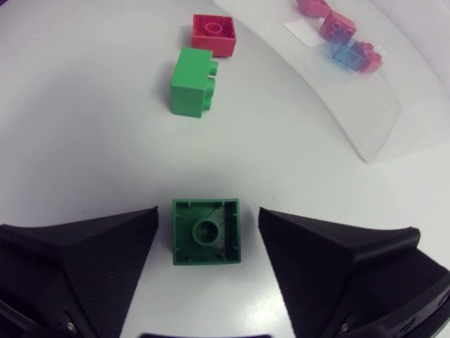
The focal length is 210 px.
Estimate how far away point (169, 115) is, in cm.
13.6
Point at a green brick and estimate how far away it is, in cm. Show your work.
Location: (193, 84)
Edges: (172, 79), (214, 86)
Size in the image = sqrt((214 - 172)^2 + (86 - 79)^2) = 43 px
Real size: about 2.3 cm
Distance = focal length * real size / size in the image = 210 * 2.3 / 43 = 11.2 cm
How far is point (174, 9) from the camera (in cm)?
17.4
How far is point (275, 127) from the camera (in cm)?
14.2
